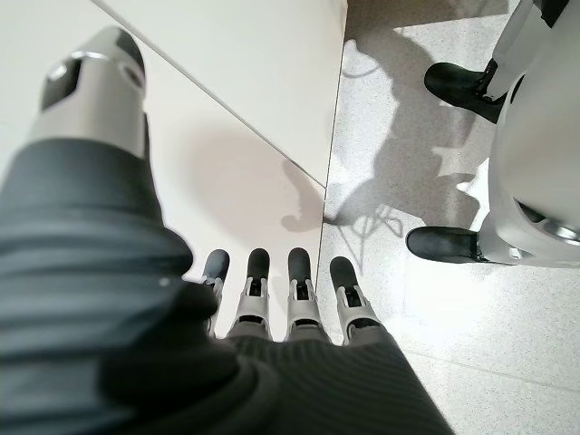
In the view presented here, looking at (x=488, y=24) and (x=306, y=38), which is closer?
(x=306, y=38)

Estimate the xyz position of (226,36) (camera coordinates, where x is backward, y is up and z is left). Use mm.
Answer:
(-251, 141, 38)

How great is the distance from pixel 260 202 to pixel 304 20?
282 millimetres

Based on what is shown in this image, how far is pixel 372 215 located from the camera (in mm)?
631

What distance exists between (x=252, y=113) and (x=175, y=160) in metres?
0.12

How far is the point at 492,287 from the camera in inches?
22.10

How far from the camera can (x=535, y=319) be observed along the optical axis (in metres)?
0.54

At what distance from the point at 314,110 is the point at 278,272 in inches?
10.87

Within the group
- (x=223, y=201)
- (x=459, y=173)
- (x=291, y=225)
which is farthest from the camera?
(x=459, y=173)

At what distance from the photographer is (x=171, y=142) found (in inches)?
7.99

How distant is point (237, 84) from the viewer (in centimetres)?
27.3

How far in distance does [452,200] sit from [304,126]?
36.9 centimetres

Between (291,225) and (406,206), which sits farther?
(406,206)

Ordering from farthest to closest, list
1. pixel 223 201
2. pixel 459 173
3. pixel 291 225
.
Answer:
pixel 459 173 > pixel 291 225 > pixel 223 201

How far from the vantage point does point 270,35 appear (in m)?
0.33

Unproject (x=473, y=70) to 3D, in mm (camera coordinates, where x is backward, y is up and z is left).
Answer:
(-616, 274, -427)

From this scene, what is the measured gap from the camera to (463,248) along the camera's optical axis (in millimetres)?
543

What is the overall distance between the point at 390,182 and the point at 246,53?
464 mm

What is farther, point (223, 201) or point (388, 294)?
point (388, 294)

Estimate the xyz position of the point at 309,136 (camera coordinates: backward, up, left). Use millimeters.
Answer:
(-475, 107, -65)

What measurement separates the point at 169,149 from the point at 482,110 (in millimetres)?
630

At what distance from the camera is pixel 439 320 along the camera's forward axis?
571 millimetres

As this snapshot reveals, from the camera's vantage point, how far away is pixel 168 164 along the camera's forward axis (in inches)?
7.90
